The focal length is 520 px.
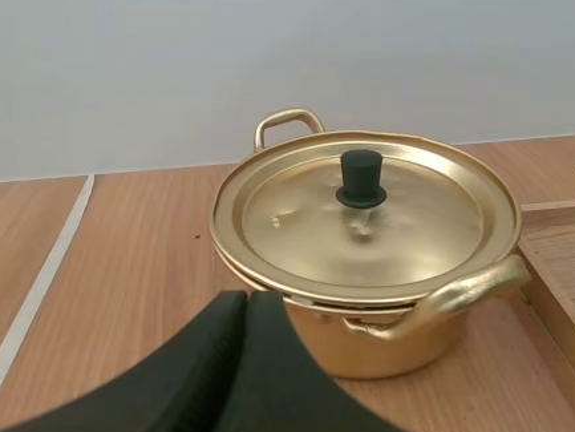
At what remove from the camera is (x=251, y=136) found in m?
0.48

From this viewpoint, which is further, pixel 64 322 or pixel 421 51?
pixel 421 51

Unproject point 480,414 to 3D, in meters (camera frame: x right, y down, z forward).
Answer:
(0.095, 0.098, 0.256)

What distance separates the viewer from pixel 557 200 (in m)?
0.41

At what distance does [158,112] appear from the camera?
46.2 cm

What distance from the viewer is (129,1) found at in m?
0.41

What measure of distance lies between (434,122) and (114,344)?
1.119 feet

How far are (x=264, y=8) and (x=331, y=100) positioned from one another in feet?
0.33

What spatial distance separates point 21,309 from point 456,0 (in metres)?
0.41

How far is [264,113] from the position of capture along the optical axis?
0.47 meters

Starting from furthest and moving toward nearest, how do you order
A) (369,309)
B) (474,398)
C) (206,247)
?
(206,247) → (474,398) → (369,309)

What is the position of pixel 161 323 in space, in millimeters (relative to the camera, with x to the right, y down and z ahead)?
(-78, 66, 325)

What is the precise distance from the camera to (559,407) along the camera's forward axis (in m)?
0.26

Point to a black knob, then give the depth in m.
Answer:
(361, 180), 0.272 m

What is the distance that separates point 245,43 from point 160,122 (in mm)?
107

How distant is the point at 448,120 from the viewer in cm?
48.5

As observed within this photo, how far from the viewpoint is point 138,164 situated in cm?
49.0

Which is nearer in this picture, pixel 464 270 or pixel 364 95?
pixel 464 270

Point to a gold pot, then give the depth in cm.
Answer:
(369,253), 25.2 cm
